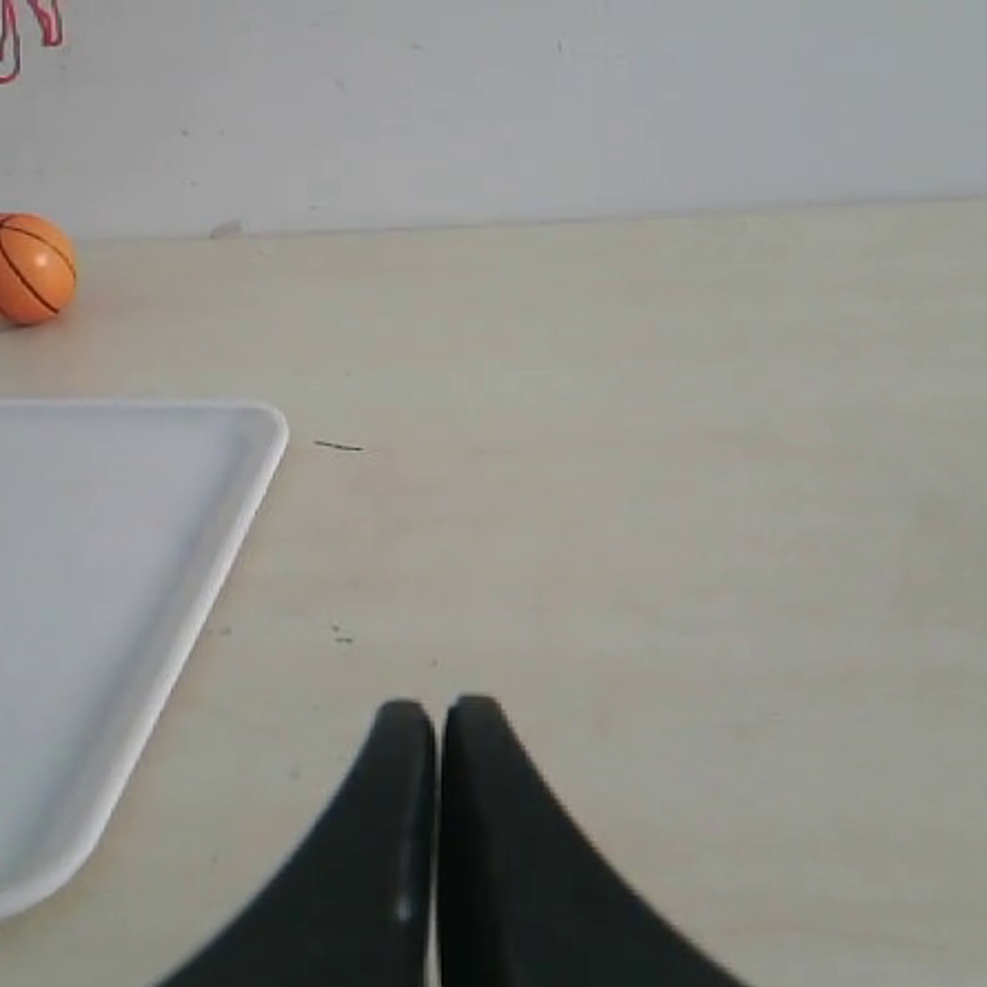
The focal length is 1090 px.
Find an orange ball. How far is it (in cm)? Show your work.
Position in the image: (16, 256)
Edge pixels: (17, 214), (17, 324)
Span in pixels = 324 - 214 = 110 px
True span ≈ 5.9 cm
Distance = focal length * true span / span in pixels = 1090 * 5.9 / 110 = 58.5 cm
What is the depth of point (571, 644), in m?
0.373
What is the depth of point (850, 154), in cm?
63.3
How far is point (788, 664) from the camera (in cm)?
35.7
